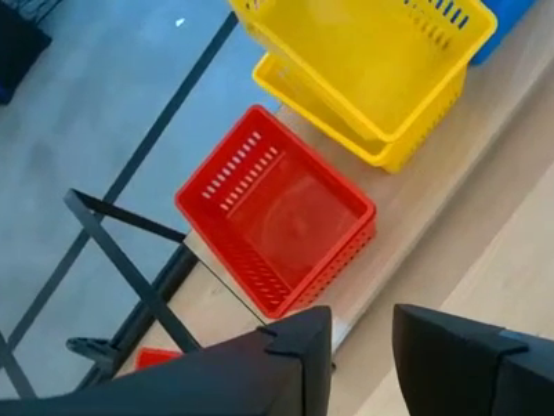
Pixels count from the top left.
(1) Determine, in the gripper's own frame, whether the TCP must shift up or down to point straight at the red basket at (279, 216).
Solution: down
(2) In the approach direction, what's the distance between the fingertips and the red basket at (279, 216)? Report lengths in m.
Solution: 0.31
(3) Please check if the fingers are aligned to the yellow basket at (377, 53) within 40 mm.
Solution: No.
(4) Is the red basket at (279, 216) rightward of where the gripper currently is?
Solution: No.
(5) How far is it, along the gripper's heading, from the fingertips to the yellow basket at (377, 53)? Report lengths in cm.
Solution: 32
